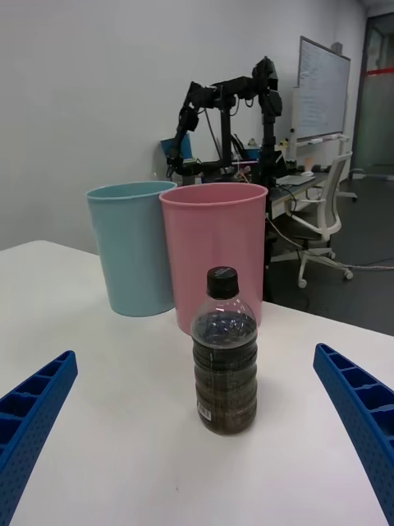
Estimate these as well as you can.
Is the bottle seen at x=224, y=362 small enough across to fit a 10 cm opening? yes
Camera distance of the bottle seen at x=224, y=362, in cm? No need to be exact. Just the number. 31
